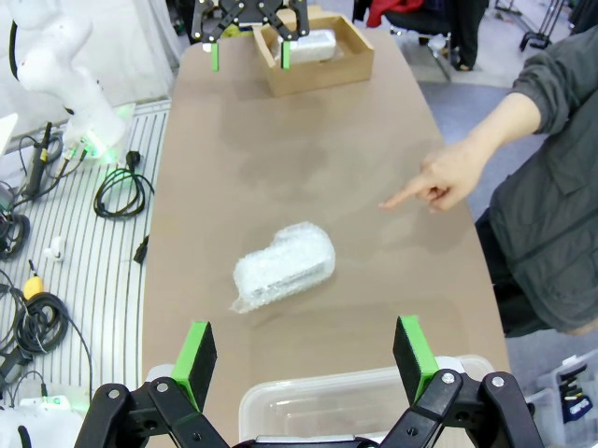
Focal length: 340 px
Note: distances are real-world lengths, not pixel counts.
So how far is pixel <298, 158> from pixel <551, 319>? -> The distance is about 66.0 centimetres.
Checking: how far is pixel <298, 158> from my camera right now? -> Close to 65.1 centimetres.
distance from pixel <229, 17> to pixel <411, 18>? -> Around 190.7 centimetres, point to point.
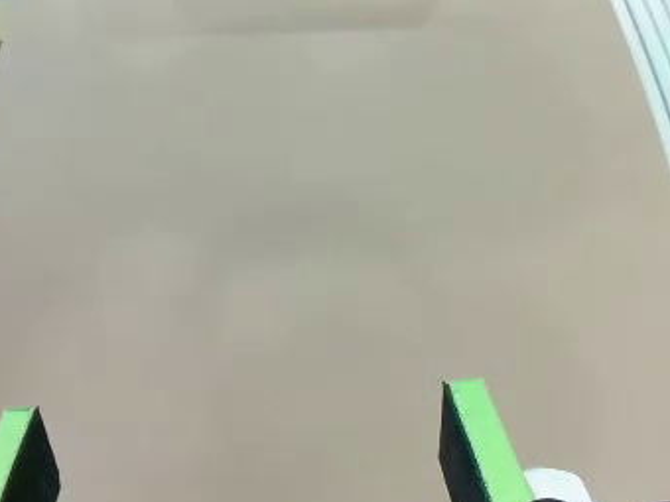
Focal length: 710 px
So how far is pixel <284, 213> from pixel <609, 443>? -> The distance is about 29.3 centimetres.
Checking: how far is pixel <529, 148> from my camera right now? -> Close to 57.1 centimetres.
distance from pixel <538, 16> to pixel <590, 197>? -> Around 19.5 centimetres, point to point.
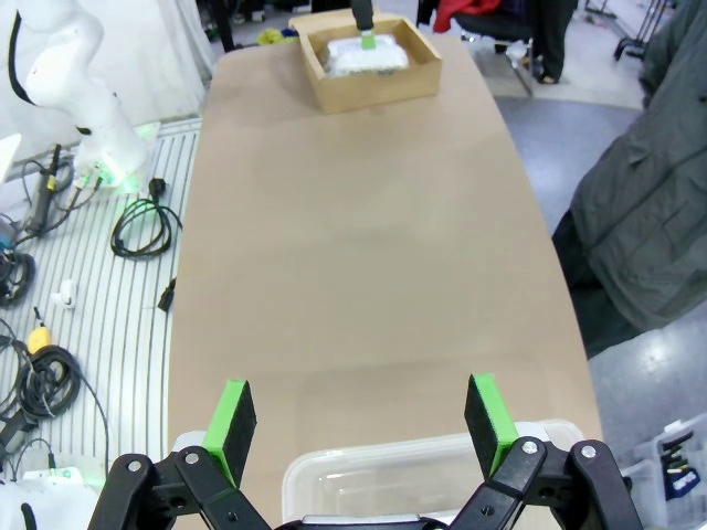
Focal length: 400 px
So how far is pixel <303, 244> from pixel <415, 82>? -> The distance is about 39.4 centimetres.
Checking: how far is pixel <387, 352> from my camera right now? -> Close to 52.7 centimetres.
distance from pixel <391, 340> to pixel <484, 156>? -> Around 38.1 centimetres, point to point.
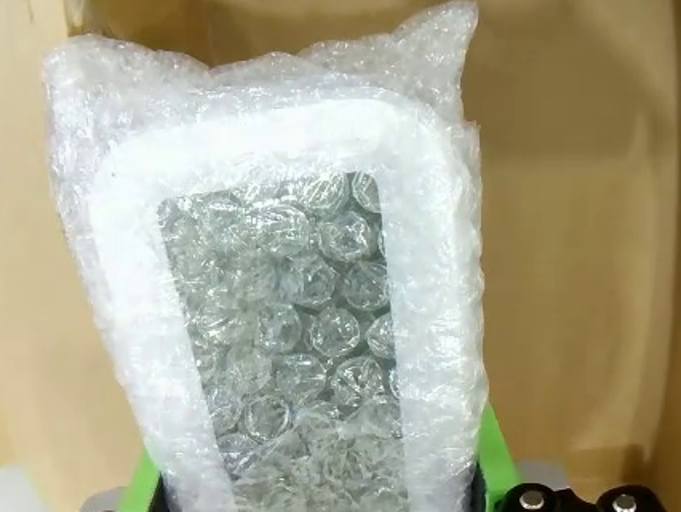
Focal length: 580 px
So how far is pixel <521, 74> from pixel <649, 125>? -> The distance is about 5.3 centimetres.
Checking: how far is pixel <306, 237> from my camera right now? -> Close to 9.7 centimetres.
distance from pixel <442, 312> to pixel <525, 362>? -> Around 14.6 centimetres, point to point.
